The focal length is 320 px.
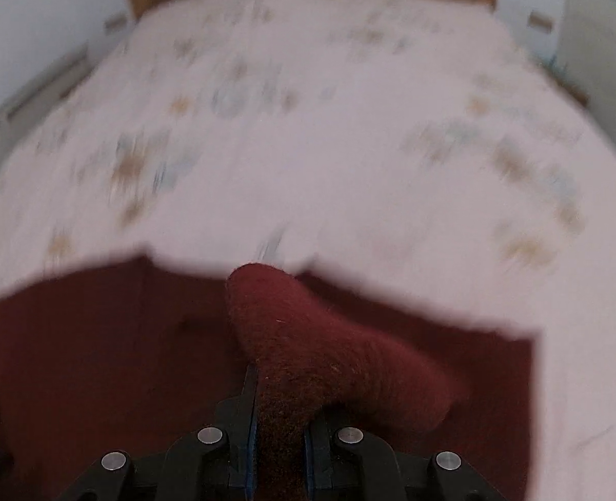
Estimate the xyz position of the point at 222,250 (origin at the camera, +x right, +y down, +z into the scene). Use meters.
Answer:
(-0.085, -0.001, 0.310)

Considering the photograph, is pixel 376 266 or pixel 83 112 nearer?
pixel 376 266

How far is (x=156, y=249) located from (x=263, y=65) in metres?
0.559

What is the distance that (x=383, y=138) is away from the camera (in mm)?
425

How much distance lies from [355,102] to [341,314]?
1.316 ft

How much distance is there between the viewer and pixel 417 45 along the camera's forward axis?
740 mm

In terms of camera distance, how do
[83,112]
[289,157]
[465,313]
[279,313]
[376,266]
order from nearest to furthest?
[279,313] → [465,313] → [376,266] → [289,157] → [83,112]

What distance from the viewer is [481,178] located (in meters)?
0.372

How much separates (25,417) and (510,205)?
0.608 m

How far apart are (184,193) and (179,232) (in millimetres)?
66

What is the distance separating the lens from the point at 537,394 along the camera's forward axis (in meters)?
0.205

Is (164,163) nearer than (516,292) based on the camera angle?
No

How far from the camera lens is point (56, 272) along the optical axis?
300 millimetres

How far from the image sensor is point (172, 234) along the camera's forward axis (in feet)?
1.073

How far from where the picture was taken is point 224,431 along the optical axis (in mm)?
68

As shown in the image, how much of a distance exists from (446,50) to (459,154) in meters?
0.596

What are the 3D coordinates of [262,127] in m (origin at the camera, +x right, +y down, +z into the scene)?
(-0.066, -0.191, 0.459)

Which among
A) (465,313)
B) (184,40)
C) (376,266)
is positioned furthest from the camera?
(184,40)

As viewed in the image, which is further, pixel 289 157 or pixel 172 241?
pixel 289 157

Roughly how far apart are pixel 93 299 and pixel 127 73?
865mm

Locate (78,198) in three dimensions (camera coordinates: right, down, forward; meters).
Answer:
(-0.347, -0.092, 0.391)

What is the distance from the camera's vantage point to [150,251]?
312 millimetres

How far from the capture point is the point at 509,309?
25.7 centimetres
